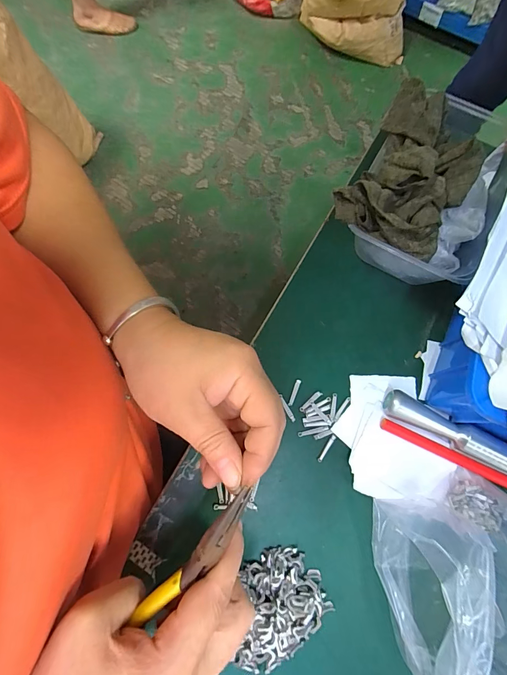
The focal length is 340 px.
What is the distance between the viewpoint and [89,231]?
0.221m

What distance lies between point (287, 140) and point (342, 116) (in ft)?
0.876

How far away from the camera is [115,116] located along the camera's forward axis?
1.310m

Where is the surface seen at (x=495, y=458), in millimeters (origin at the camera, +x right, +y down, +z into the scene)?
(182, 91, 257)

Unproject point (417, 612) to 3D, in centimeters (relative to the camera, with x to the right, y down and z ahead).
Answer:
(11.6, 19.5, 24.6)

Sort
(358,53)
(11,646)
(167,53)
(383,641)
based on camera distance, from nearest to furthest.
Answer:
(11,646) < (383,641) < (358,53) < (167,53)

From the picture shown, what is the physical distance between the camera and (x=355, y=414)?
278 millimetres

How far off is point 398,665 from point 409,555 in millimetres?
72

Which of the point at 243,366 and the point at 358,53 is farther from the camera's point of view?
the point at 358,53

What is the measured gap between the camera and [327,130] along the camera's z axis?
1211mm

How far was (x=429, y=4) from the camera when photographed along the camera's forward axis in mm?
1196

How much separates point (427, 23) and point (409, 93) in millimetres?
1476

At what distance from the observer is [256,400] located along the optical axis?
184 mm

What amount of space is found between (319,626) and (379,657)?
0.152 feet

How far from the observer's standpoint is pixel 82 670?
157 mm

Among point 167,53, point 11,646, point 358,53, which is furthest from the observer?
point 167,53

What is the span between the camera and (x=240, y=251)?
3.767 feet

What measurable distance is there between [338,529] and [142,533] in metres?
0.148

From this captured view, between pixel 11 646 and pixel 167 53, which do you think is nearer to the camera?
pixel 11 646

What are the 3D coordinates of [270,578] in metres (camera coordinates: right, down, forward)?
(0.012, 0.171, 0.247)

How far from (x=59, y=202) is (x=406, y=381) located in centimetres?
29.2

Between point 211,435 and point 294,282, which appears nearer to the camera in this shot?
point 211,435

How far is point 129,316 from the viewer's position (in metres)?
0.198
